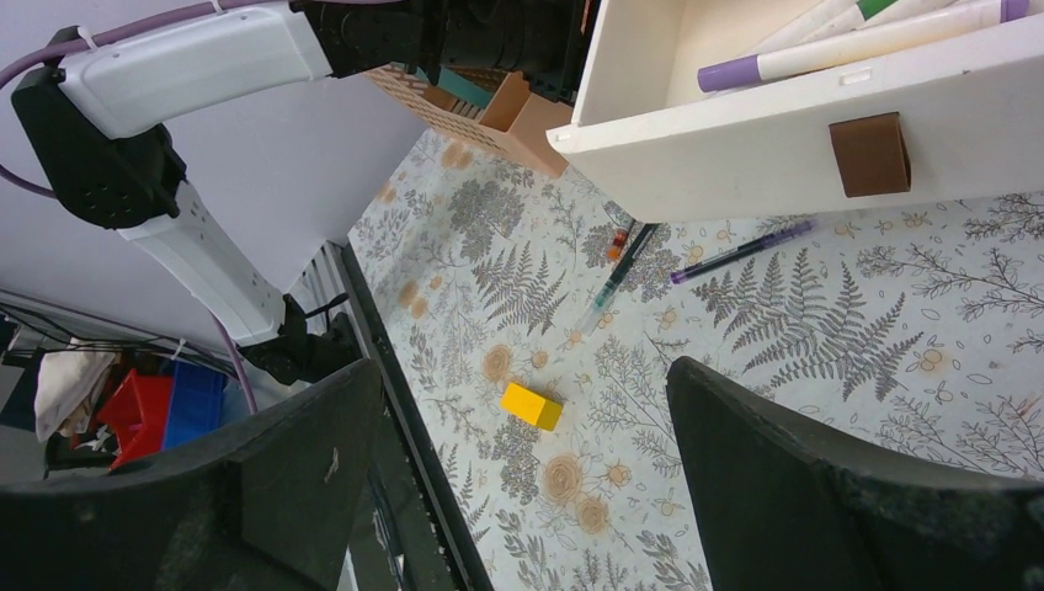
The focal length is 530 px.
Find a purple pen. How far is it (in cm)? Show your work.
Location: (781, 237)
Endpoints: (673, 279), (814, 222)
Apparent span = sqrt((814 - 673)**2 + (279 - 222)**2) = 152 px
Actual span ~ 11.2 cm
Distance = focal length * actual span / apparent span = 530 * 11.2 / 152 = 39.1 cm
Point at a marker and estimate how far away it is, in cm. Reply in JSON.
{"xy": [882, 40], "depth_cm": 21.2}
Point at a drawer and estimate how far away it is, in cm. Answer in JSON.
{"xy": [690, 154], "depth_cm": 21.7}
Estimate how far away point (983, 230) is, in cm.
32.2
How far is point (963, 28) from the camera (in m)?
0.198
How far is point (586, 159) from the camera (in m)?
0.248
